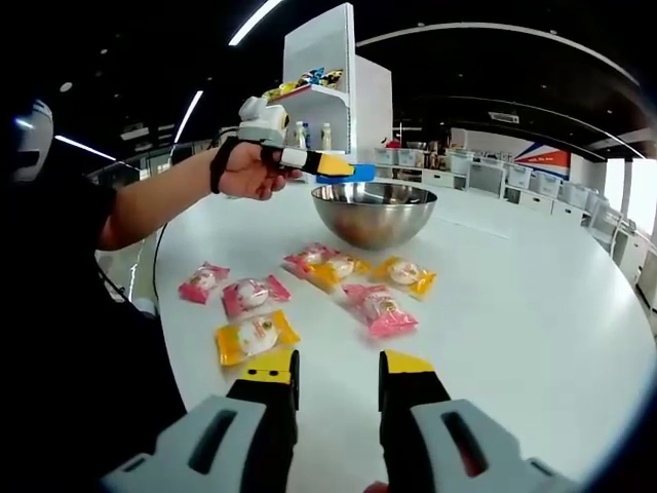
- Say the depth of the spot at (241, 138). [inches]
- roughly 10.5 in
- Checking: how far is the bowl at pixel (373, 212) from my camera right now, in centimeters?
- roughly 25.7 cm
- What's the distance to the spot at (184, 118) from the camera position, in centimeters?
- roughly 393.5 cm
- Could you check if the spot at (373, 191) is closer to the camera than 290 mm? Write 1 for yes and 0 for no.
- 0
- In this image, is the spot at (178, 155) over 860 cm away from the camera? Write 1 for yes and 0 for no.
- 0
